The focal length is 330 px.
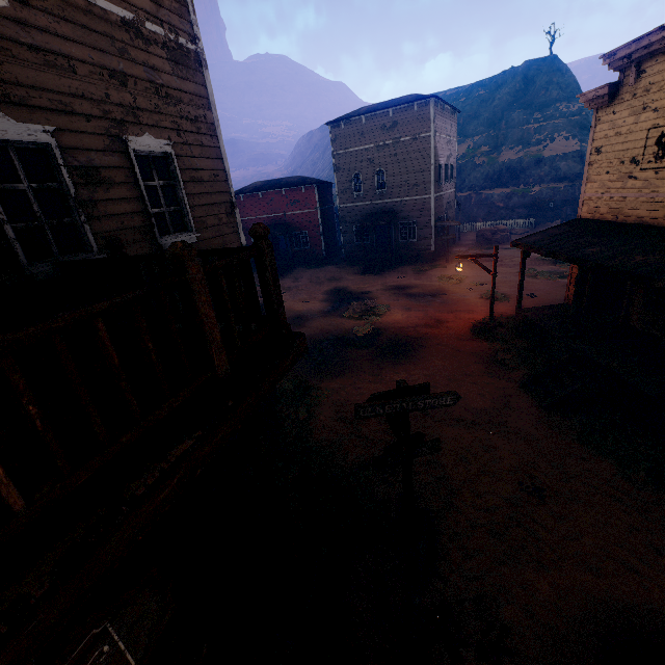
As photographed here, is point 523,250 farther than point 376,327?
No

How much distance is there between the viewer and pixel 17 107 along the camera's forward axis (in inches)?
151

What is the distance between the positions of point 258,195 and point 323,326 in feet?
59.9

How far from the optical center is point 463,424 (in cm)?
902

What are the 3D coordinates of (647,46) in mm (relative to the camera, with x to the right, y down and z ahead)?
(8195, -7439, 8641)

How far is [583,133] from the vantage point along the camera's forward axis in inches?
1651

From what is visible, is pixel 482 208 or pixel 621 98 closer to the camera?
pixel 621 98

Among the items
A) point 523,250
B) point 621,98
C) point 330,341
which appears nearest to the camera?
point 621,98

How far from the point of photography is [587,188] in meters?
11.5

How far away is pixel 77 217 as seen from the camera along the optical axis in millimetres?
4465

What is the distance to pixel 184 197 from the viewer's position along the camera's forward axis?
241 inches

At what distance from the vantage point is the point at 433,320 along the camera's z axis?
15898 millimetres

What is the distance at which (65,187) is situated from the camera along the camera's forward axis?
4.32m

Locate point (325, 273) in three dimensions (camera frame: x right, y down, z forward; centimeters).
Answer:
(-55, -479, 2716)

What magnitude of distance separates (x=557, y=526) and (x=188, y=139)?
9.95 metres

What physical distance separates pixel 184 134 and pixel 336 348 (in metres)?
9.64

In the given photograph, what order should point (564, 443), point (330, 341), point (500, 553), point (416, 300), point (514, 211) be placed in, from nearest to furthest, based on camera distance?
point (500, 553)
point (564, 443)
point (330, 341)
point (416, 300)
point (514, 211)

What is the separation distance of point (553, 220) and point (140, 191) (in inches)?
1591

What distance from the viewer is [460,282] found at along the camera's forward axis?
21062mm

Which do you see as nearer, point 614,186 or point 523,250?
point 614,186

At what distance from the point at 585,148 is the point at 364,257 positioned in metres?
33.0

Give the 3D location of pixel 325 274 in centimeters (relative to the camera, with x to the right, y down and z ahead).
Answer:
(-55, -468, 2698)

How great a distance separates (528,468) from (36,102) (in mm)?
10433
